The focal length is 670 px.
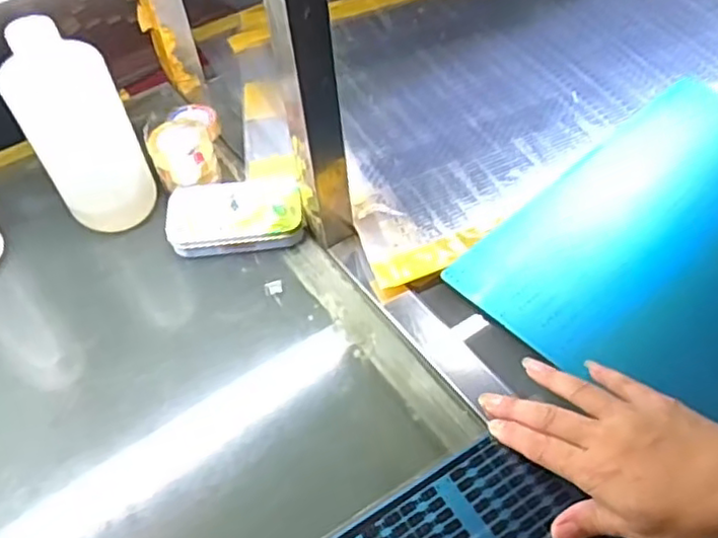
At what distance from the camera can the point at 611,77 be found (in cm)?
65.9

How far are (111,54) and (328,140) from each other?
0.442 meters

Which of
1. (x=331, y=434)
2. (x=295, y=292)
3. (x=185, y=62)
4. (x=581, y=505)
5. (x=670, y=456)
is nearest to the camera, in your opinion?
(x=670, y=456)

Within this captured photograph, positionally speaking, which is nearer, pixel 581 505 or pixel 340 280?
pixel 581 505

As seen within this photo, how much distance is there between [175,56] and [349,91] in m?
0.173

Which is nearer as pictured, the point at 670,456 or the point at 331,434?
the point at 670,456

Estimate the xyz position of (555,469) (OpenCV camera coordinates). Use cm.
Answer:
(12.1, 12.4, 39.8)

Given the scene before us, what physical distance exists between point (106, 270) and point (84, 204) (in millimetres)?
55

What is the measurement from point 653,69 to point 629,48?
4.0 cm

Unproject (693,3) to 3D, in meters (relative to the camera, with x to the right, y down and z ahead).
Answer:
(0.359, -0.284, 0.722)

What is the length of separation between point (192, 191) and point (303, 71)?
0.191 meters

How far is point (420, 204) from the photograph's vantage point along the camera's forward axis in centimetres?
57.4

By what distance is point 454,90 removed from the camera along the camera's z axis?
66.6 cm

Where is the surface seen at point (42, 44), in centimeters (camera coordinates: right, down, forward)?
(-21.7, -15.3, 48.7)

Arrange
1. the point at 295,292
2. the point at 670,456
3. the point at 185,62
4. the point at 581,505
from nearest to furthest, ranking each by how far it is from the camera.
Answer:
the point at 670,456, the point at 581,505, the point at 295,292, the point at 185,62

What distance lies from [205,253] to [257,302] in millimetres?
67

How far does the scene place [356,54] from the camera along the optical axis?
705mm

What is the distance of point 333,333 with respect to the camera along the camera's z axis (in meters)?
0.510

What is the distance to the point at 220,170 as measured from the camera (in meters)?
0.622

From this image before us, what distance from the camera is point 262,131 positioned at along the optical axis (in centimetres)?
65.4

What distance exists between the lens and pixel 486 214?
0.560 meters

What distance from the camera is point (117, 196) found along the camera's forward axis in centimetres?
56.8

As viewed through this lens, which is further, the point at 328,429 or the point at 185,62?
the point at 185,62
